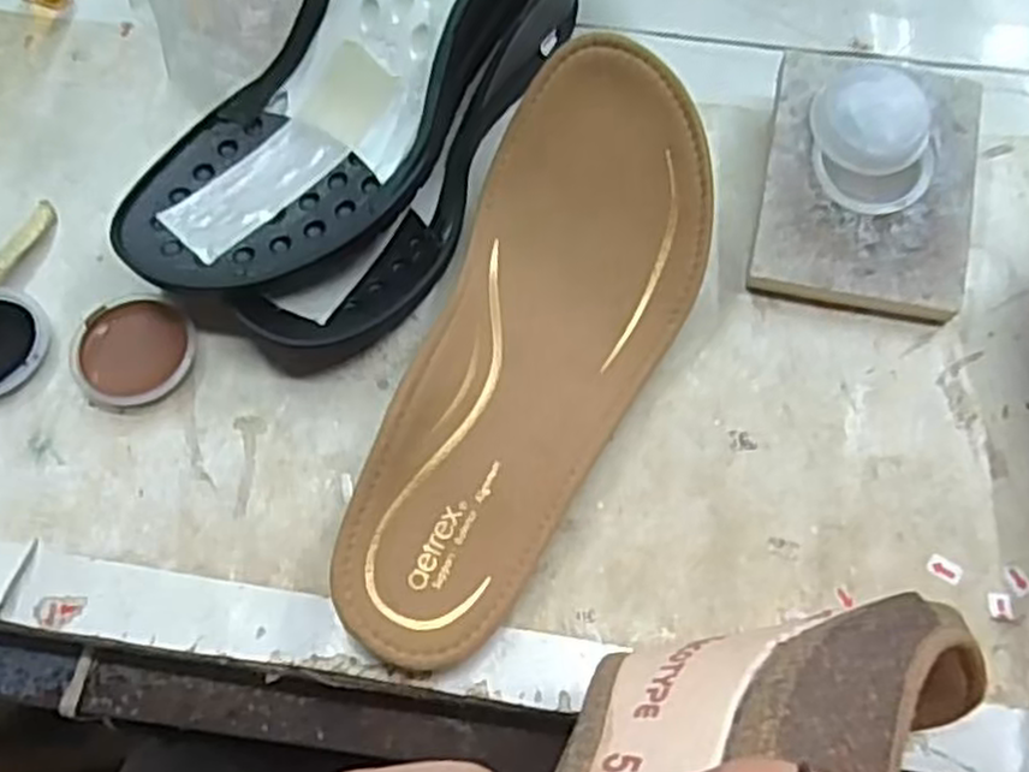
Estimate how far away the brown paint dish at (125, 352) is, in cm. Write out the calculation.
Edge pixels: (70, 352), (195, 352)
Actual size ≈ 4.7 cm
Size in the image = 195 − 70 = 125 px
Focal length ≈ 900 px
Depth = focal length × actual size ÷ size in the image = 900 × 4.7 ÷ 125 = 33.8 cm
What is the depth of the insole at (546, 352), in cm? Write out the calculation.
Edge pixels: (659, 55), (398, 669)
Actual size ≈ 23.4 cm
Size in the image = √((659 − 398)² + (669 − 55)²) = 667 px
Depth = focal length × actual size ÷ size in the image = 900 × 23.4 ÷ 667 = 31.6 cm
